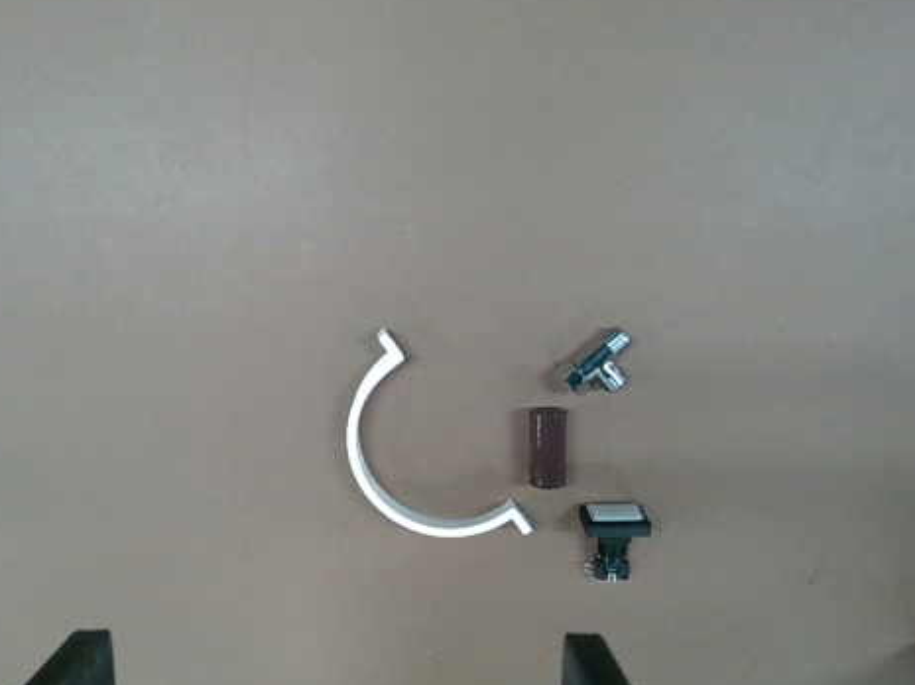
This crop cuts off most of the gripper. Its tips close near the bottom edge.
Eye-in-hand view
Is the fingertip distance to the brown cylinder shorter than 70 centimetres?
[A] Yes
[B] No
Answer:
A
